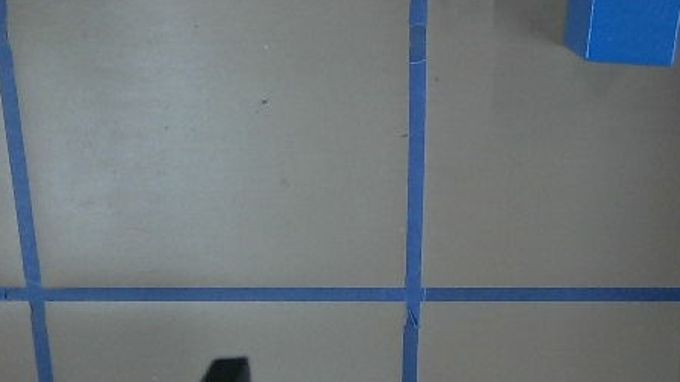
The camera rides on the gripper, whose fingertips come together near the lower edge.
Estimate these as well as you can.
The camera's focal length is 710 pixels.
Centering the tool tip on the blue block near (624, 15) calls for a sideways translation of 10.2 cm right.
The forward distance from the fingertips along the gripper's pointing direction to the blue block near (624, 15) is 22.7 cm.
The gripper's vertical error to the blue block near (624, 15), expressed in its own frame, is 8.5 cm up.
